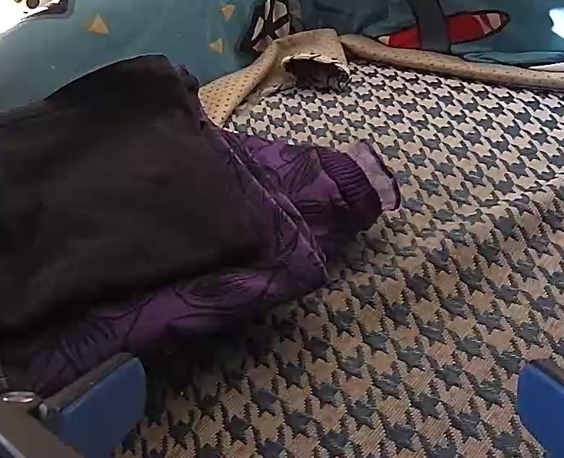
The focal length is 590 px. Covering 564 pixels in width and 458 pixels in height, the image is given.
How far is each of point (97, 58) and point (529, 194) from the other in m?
0.397

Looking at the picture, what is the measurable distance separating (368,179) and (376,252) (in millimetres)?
49

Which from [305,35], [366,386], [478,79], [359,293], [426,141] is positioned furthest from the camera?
[305,35]

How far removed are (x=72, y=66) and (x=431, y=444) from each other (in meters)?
0.438

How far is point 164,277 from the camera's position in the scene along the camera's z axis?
31.7 cm

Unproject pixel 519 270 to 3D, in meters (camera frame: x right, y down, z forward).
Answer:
(0.143, 0.026, 0.337)

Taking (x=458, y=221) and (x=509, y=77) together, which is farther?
(x=509, y=77)

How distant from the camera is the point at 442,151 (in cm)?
44.3

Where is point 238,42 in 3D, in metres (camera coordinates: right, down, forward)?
(-0.051, -0.211, 0.646)

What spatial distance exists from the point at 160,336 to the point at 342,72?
348 millimetres

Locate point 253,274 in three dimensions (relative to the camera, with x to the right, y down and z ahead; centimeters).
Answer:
(-1.6, 2.5, 32.3)

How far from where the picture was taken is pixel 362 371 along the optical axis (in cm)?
31.3

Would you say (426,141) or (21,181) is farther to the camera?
(426,141)

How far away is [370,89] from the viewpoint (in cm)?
54.7

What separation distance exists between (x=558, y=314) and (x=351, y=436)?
0.134 meters

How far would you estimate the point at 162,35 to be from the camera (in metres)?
0.571

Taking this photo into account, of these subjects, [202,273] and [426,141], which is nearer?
[202,273]

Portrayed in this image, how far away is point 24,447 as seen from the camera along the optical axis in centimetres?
7.3

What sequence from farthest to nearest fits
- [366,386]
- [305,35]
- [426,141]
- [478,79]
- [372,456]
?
[305,35]
[478,79]
[426,141]
[366,386]
[372,456]

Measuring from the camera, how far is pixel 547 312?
1.008 feet

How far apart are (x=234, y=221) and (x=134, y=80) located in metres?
0.145

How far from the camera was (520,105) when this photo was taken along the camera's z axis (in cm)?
46.2

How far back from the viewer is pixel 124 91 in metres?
0.403
